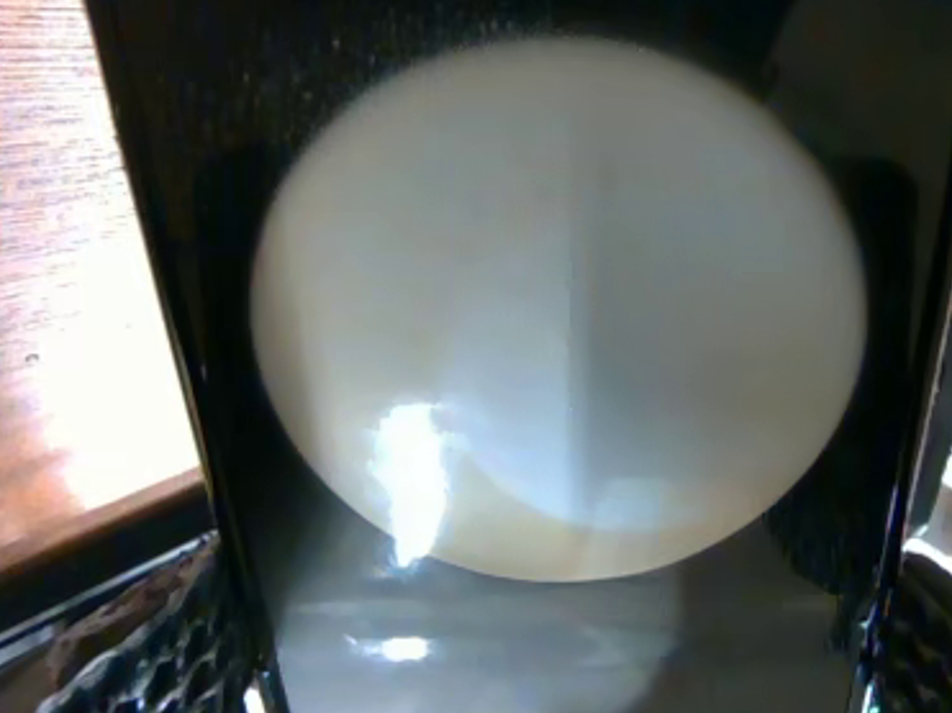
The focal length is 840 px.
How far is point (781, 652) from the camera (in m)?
0.10
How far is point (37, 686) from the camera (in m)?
0.06
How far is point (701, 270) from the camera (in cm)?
7.6
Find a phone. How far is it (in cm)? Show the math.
Pixel: (565, 350)
Edge pixels: (160, 296), (948, 296)
Apparent size = 948 - 160 = 788 px
Physical size ≈ 7.3 cm
Distance = focal length · physical size / apparent size = 840 · 7.3 / 788 = 7.8 cm
